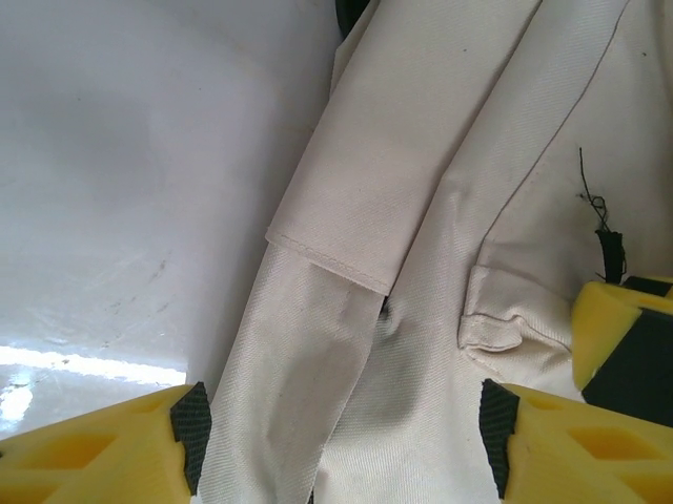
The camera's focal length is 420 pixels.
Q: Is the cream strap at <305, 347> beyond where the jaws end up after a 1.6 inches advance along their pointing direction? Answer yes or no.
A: Yes
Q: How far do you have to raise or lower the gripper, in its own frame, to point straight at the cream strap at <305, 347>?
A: 1.3 inches down
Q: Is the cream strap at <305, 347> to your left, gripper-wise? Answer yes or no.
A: Yes
